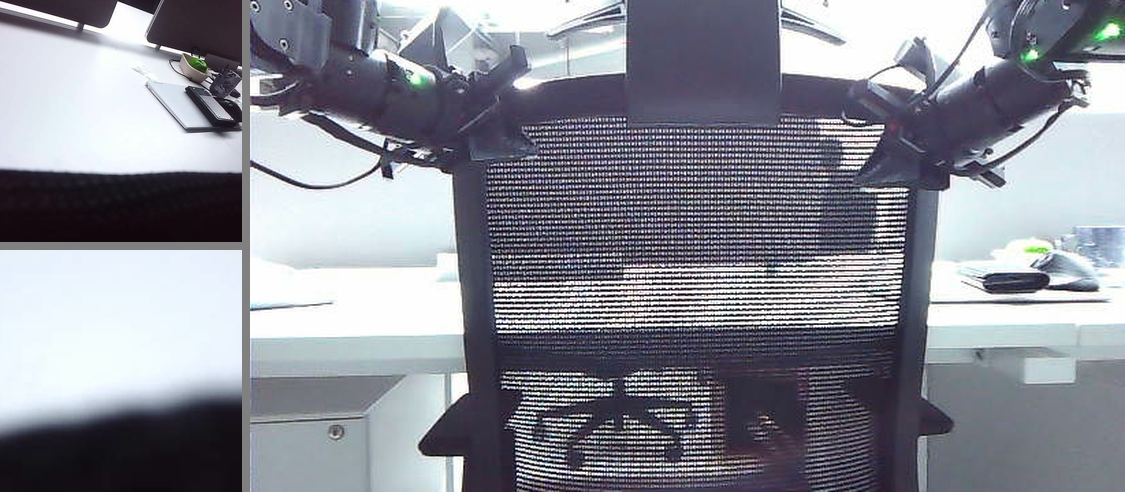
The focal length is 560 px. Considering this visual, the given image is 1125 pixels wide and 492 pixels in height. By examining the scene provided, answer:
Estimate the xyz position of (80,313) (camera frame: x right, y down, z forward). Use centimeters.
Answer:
(-2.8, -4.0, 39.3)

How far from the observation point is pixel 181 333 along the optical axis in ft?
1.136

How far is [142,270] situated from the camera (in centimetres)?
40.1

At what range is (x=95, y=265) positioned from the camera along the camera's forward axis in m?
0.425

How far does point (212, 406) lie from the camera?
11.79 inches

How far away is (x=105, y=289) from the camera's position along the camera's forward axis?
403mm

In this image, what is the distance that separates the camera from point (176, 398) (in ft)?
1.020

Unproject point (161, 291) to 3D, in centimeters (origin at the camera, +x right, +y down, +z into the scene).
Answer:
(2.7, -5.4, 37.9)

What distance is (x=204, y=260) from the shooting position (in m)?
0.384

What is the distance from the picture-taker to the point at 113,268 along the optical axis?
0.415m

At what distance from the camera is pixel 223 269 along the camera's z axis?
37.0 centimetres
